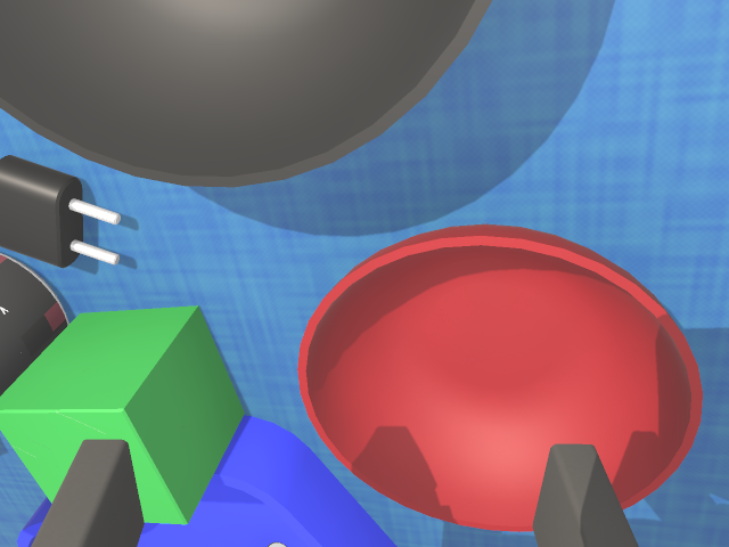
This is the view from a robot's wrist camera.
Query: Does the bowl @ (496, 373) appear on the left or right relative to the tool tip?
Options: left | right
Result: right
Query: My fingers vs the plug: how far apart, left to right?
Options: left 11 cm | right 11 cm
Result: left 11 cm
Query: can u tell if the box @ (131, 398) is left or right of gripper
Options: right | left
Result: left
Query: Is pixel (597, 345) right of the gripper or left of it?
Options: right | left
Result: right
